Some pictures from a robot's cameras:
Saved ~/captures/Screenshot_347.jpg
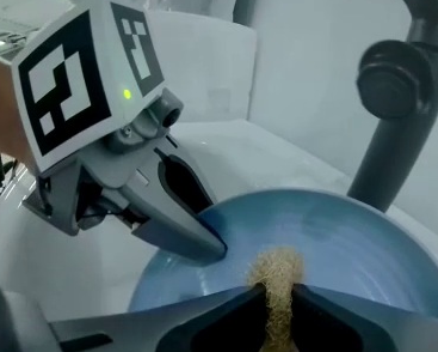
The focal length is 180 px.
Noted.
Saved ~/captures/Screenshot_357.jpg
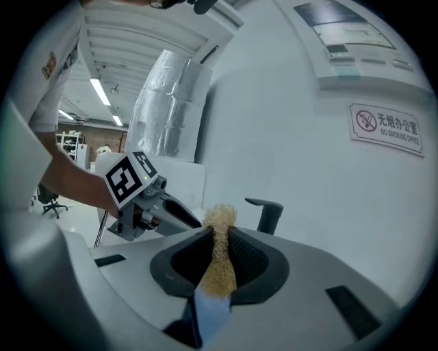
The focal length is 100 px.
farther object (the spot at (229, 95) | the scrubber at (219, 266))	spot at (229, 95)
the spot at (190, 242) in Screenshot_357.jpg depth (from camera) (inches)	2.8
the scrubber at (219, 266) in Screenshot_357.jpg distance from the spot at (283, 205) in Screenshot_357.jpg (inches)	10.4
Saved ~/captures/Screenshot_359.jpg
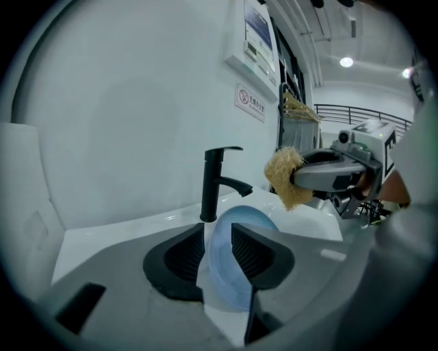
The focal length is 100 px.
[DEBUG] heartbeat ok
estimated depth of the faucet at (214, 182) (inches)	9.0
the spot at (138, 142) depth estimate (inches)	8.0
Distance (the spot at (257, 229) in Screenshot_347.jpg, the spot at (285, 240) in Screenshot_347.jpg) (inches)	1.0
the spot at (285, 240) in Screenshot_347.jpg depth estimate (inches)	5.0
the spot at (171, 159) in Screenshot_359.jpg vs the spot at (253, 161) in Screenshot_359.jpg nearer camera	spot at (171, 159) in Screenshot_359.jpg
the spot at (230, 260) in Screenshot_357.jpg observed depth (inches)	3.7
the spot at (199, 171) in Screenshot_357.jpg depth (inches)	21.3
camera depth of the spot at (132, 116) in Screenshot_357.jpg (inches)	13.9
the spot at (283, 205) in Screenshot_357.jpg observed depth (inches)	10.9
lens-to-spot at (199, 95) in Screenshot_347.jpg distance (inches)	16.6
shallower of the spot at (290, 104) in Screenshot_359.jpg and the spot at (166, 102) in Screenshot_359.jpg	spot at (166, 102) in Screenshot_359.jpg
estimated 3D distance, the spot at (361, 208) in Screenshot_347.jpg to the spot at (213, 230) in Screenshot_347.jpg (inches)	4.7
